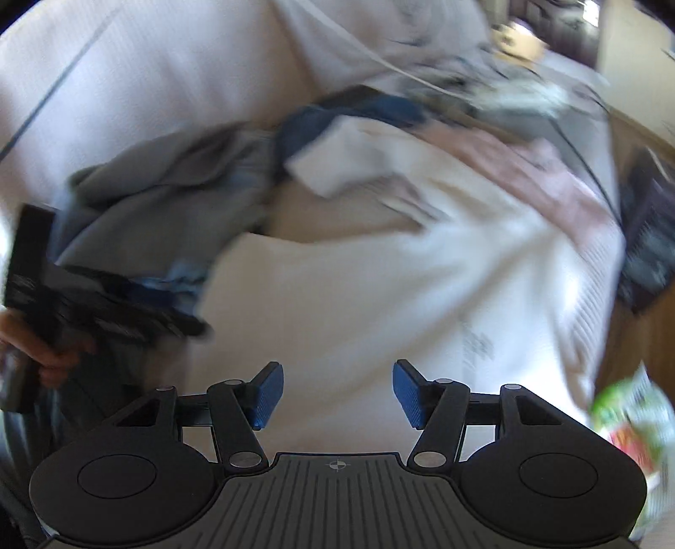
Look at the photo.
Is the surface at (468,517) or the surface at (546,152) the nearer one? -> the surface at (468,517)
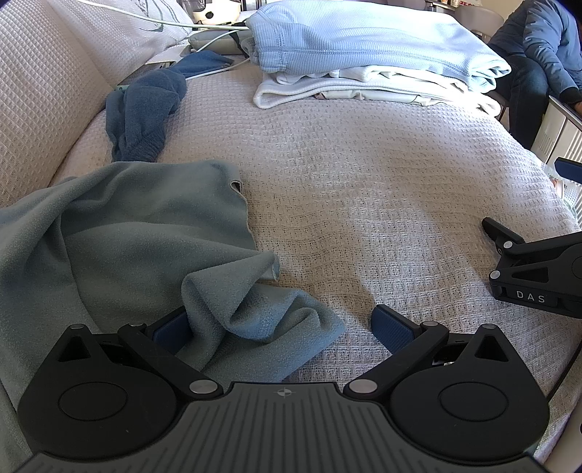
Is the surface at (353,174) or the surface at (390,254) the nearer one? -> the surface at (390,254)
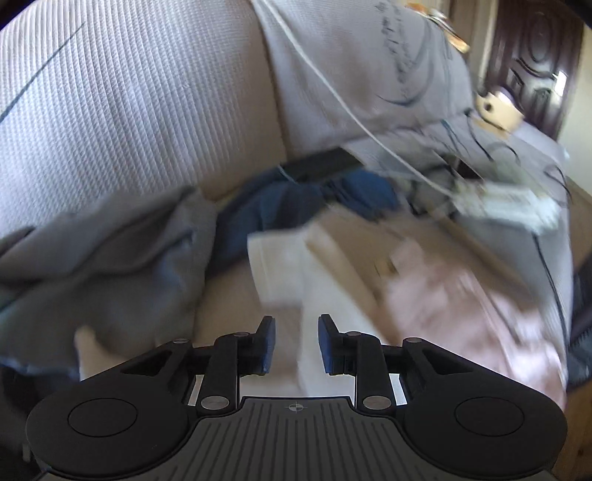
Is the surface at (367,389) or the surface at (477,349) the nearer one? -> the surface at (367,389)
